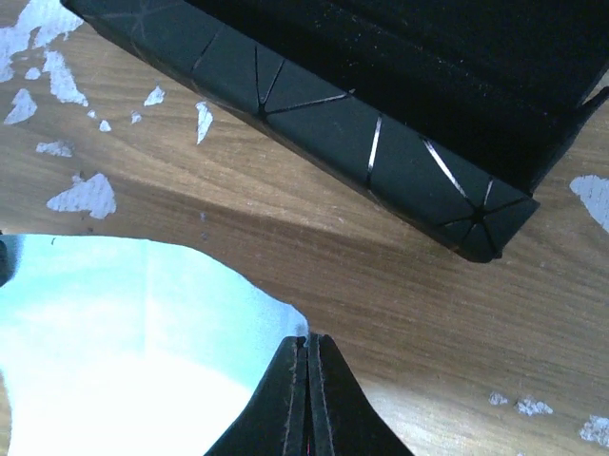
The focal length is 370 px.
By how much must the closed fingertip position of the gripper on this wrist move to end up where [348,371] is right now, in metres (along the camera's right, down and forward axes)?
(0.008, -0.005, -0.024)

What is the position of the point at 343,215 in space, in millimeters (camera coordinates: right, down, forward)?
(13, -5, 129)

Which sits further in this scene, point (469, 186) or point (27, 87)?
point (27, 87)

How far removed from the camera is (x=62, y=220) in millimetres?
155

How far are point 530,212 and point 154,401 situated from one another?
5.69 inches

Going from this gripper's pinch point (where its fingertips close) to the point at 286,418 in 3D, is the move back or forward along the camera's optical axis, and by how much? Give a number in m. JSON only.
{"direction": "back", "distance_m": 0.038}

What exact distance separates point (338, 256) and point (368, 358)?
0.036 meters

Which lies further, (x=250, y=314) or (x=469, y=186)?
(x=250, y=314)

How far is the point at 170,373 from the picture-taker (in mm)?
141

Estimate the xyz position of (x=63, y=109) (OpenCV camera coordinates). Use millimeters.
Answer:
(-103, -51, 156)

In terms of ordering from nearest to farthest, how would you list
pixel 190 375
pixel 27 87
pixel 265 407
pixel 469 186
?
1. pixel 265 407
2. pixel 469 186
3. pixel 190 375
4. pixel 27 87

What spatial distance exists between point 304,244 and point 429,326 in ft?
0.165

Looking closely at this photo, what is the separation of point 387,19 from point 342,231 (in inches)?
2.89

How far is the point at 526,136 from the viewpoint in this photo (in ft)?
0.377

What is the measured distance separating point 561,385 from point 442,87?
0.331ft

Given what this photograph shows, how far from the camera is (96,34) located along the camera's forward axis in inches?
6.01

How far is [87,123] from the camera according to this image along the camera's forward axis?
15.3 centimetres

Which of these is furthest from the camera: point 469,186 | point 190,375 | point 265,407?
point 190,375

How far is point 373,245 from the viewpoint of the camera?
12.7 cm

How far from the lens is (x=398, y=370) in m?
0.125

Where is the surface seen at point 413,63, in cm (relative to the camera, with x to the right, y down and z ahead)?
(3.6, -5.6, 12.3)

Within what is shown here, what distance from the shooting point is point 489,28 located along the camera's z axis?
0.116 m

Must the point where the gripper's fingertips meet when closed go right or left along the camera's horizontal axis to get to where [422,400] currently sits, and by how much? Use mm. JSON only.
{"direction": "right", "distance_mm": 38}

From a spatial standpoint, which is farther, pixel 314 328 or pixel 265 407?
pixel 314 328

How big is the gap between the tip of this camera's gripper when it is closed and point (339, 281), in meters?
0.038

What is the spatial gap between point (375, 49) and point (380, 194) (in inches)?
2.29

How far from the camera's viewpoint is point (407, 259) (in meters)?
0.124
